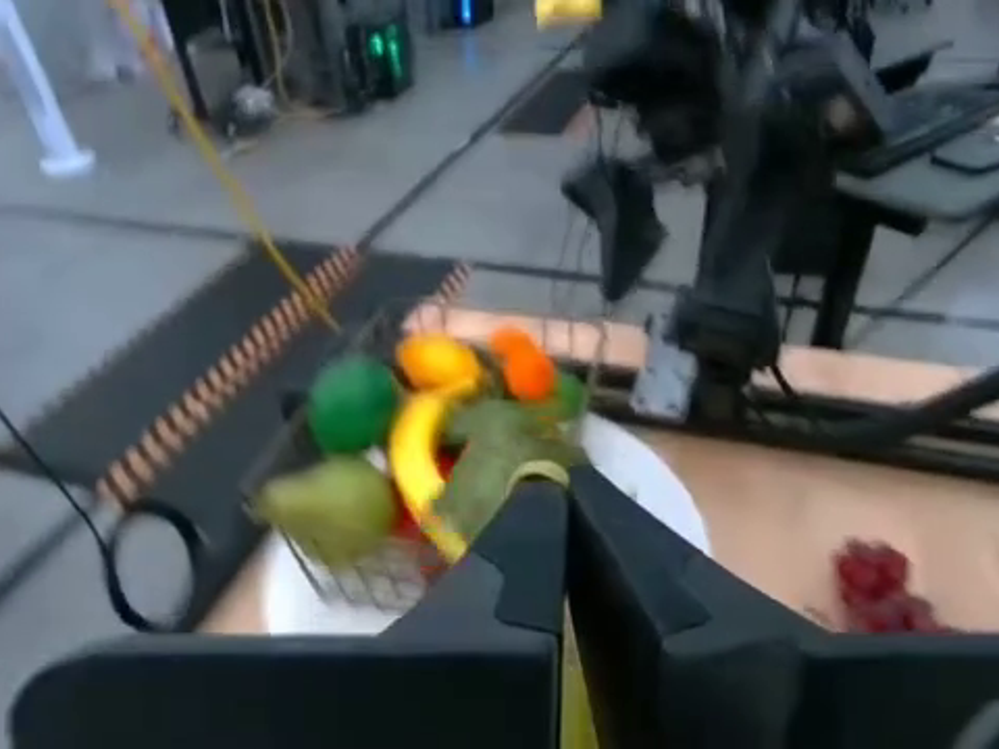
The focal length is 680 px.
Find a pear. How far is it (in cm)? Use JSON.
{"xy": [329, 506], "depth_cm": 46.9}
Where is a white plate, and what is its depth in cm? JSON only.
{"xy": [298, 612], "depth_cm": 52.8}
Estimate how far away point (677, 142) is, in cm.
36.7
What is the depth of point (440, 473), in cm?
52.3
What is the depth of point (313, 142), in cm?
415.8
